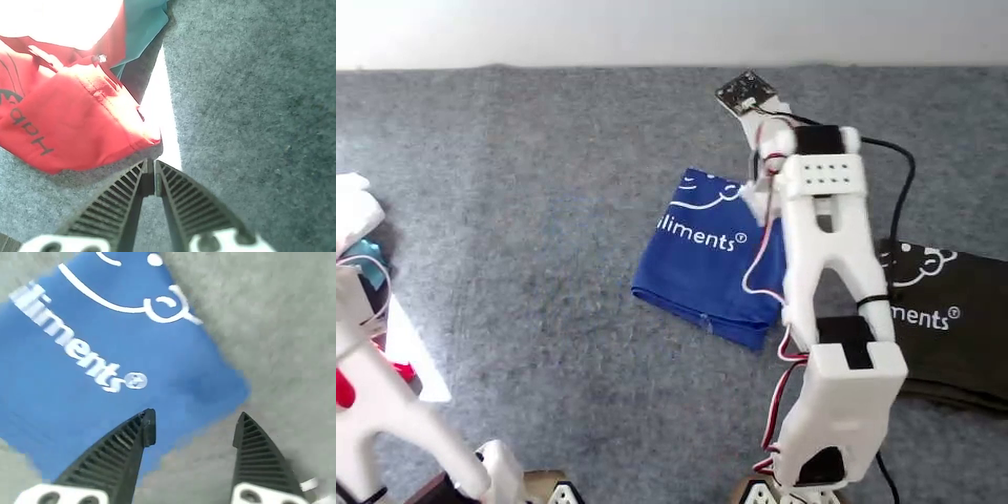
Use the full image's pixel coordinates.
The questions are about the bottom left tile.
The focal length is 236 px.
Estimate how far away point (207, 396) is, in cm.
20.3
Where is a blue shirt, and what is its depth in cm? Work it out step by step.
Position in the image: (105, 357)
Edges: (36, 281), (158, 462)
Size in the image = √((158 - 36)² + (462 - 281)²) = 218 px
Physical size ≈ 17.2 cm
Depth = focal length × physical size / size in the image = 236 × 17.2 / 218 = 18.6 cm
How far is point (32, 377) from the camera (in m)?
0.181
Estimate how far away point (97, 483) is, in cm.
8.0
